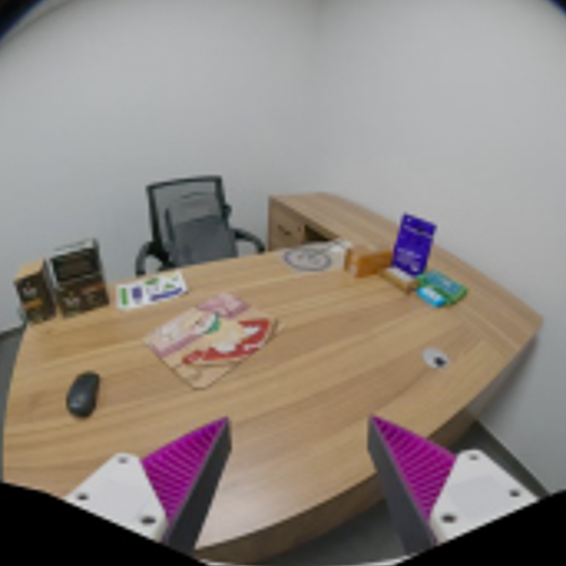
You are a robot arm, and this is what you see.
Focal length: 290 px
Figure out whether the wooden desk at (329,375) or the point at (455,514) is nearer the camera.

the point at (455,514)

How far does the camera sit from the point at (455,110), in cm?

about 99 centimeters

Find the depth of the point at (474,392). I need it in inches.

about 19 inches

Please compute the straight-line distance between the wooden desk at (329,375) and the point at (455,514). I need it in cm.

about 48 centimeters

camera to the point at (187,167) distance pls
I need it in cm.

about 169 centimeters

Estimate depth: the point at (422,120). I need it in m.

about 1.17 meters

